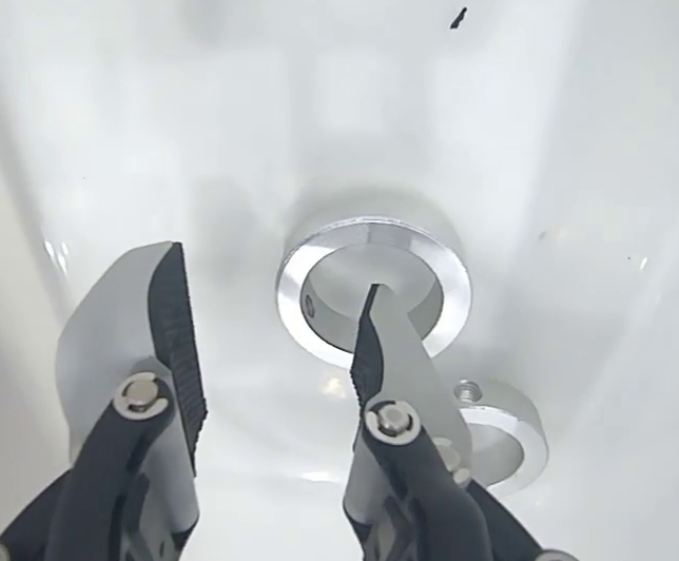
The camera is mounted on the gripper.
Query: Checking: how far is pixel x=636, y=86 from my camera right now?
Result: 11.7 centimetres
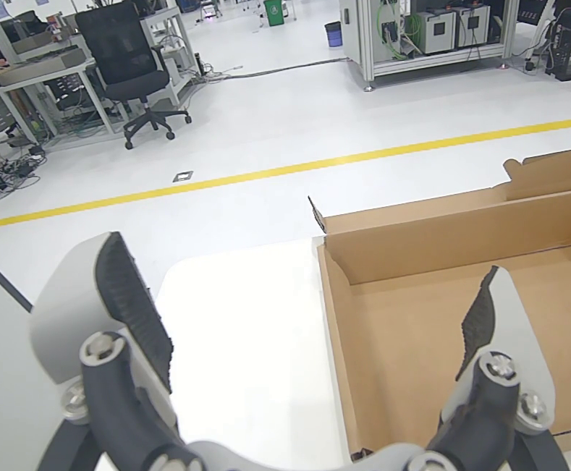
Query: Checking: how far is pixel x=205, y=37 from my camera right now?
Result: 566.6 centimetres
